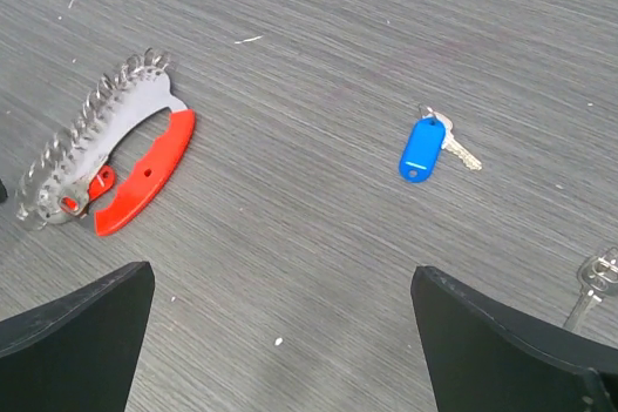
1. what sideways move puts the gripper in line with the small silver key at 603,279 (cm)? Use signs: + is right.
19.0
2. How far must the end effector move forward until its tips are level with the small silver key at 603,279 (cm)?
6.6
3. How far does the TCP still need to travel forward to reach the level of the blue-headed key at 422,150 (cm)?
15.6
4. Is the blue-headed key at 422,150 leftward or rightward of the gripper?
right
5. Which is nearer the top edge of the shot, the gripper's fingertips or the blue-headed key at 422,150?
the blue-headed key at 422,150
